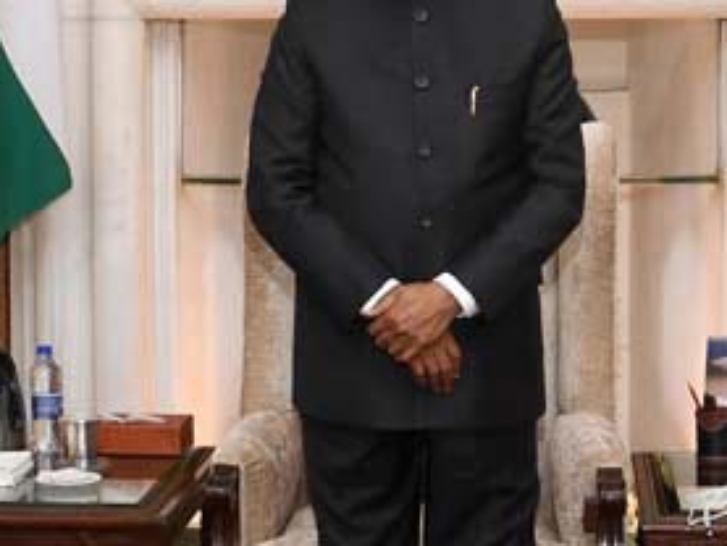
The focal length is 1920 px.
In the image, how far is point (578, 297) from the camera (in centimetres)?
402

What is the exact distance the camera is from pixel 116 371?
466 centimetres

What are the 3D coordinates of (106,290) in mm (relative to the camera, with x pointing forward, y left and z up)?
(4655, 615, -40)

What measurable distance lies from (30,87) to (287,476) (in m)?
1.09

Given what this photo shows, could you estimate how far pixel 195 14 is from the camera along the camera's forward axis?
460 cm

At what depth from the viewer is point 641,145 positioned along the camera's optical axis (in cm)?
500

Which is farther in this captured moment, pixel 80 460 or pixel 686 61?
pixel 686 61

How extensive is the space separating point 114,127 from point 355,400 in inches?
61.4

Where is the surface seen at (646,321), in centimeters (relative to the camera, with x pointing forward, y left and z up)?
(506, -75, -13)

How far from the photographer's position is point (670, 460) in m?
3.81

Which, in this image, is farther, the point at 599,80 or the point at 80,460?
the point at 599,80

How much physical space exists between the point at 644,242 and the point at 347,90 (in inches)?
75.4

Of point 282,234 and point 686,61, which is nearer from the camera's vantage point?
point 282,234

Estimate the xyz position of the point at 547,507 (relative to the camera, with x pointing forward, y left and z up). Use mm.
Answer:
(3793, -364, -464)

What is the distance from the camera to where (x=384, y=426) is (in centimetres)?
327

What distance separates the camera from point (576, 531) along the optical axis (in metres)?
3.61

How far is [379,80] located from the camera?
333 centimetres

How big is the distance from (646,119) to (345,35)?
1.78m

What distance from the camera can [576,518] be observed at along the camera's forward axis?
142 inches

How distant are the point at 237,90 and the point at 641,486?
1865 mm

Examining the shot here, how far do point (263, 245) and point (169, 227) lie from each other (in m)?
0.68
